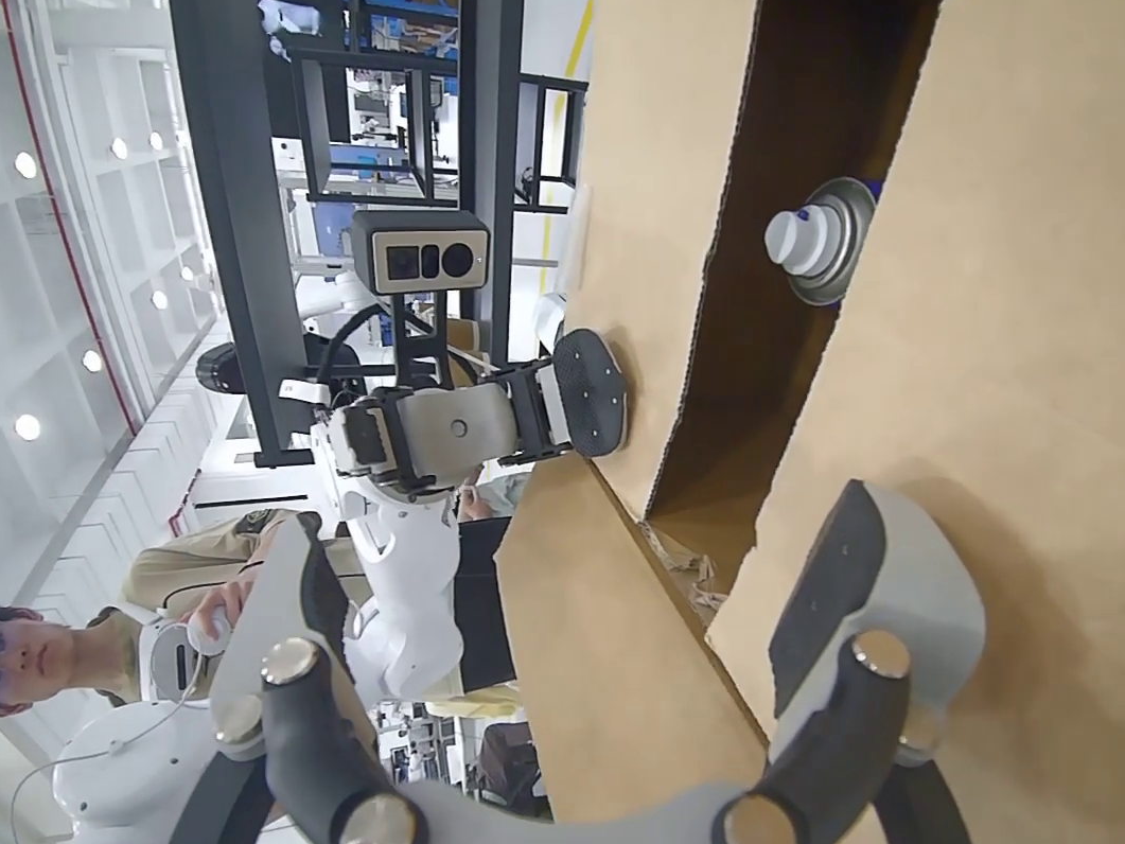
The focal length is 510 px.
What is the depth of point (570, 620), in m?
0.250
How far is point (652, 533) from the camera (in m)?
0.218
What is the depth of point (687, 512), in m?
0.227
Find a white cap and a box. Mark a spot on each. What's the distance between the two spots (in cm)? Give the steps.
White cap: pixel (813, 236), depth ~ 16.1 cm
Box: pixel (1042, 326), depth ~ 7.5 cm
Offset in the image plane ~ 5.1 cm
Depth offset = 16.1 - 7.5 = 8.6 cm
Total distance = sqrt(offset in the image plane**2 + depth offset**2) = sqrt(5.1**2 + 8.6**2) = 10.0 cm
